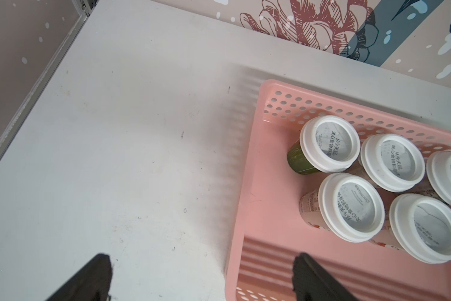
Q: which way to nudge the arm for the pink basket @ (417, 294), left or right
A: right
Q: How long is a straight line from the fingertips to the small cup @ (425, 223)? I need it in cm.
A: approximately 29.2 centimetres
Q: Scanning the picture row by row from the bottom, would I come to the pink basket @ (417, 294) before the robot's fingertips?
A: yes
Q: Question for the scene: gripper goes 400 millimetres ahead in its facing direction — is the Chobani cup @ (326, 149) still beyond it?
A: no
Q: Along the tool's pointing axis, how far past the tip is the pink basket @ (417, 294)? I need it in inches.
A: approximately 3.9 inches
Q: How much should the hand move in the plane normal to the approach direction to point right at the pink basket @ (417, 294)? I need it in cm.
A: right: 29.7 centimetres, then down: 20.7 centimetres
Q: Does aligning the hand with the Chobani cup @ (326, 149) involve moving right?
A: yes
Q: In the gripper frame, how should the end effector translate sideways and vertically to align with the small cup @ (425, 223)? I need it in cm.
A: right: 25.7 centimetres, then down: 9.0 centimetres
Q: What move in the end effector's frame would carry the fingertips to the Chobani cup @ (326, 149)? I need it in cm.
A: right: 15.7 centimetres, then down: 3.0 centimetres, then forward: 16.4 centimetres
